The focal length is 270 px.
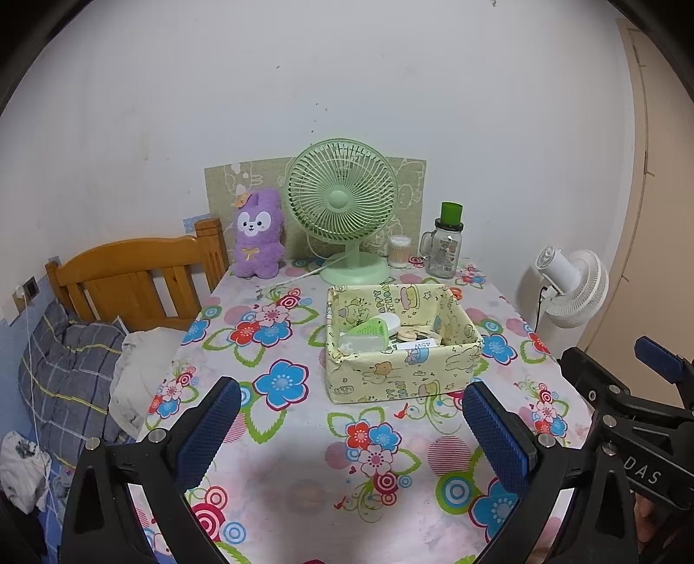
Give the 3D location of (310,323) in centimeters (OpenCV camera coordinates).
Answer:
(-7.4, 3.8, 50.2)

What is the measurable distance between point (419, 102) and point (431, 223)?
1.159 feet

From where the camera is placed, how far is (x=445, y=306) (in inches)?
16.16

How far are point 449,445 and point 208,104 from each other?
0.881m

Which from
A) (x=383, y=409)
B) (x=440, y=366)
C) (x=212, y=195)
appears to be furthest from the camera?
(x=212, y=195)

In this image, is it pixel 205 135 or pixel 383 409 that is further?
pixel 205 135

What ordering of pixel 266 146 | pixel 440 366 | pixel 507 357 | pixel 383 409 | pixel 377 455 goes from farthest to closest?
pixel 266 146
pixel 507 357
pixel 383 409
pixel 440 366
pixel 377 455

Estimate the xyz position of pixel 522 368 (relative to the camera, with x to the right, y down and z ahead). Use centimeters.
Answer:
(30.1, 11.5, 38.7)

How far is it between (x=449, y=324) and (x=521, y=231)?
0.625 m

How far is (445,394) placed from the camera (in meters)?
0.359

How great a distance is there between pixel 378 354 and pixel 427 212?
55.6 cm

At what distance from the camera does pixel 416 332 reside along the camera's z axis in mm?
421

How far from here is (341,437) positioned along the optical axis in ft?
1.006

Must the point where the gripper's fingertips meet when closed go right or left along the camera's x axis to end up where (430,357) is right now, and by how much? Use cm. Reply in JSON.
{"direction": "right", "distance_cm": 9.5}

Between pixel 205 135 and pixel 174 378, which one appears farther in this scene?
pixel 205 135

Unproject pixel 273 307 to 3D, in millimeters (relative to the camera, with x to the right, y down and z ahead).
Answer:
(-160, 9, 546)

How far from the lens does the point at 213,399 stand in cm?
8.7

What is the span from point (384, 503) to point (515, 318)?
47.1 centimetres

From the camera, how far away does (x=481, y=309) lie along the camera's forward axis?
537 mm

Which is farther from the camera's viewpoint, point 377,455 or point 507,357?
point 507,357

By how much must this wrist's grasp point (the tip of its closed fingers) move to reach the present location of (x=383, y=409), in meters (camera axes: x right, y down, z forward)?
(0.046, 0.109, 0.210)

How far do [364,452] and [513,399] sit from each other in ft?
0.790

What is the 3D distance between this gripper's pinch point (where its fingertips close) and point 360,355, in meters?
0.162

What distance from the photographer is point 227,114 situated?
1.665ft

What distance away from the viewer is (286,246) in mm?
732

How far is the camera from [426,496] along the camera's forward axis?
23.3 cm

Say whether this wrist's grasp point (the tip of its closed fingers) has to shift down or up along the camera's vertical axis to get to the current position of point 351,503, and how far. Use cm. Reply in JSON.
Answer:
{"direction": "down", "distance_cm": 18.3}
